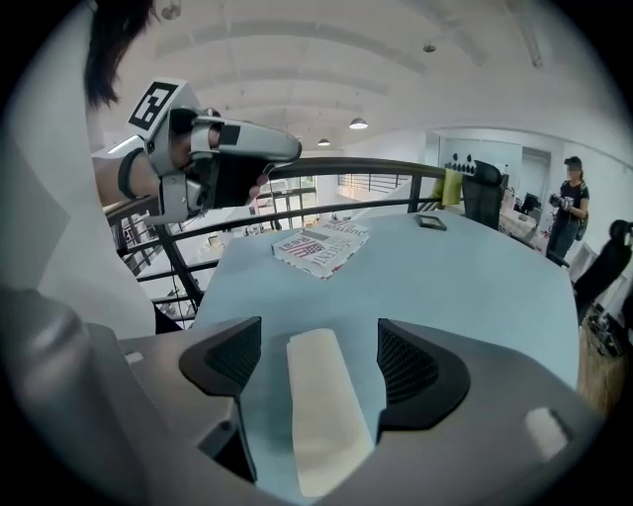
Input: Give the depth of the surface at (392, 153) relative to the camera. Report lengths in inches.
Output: Estimated at 154.1 inches.
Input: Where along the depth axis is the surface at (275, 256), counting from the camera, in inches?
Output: Close to 14.8 inches.
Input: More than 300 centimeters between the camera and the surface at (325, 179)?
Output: Yep.
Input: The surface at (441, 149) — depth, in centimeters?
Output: The camera is 323.9 centimeters from the surface at (441, 149).
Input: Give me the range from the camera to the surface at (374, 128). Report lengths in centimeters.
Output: About 409.9 centimeters.
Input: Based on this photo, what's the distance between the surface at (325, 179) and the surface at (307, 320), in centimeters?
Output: My estimate is 659.2 centimeters.
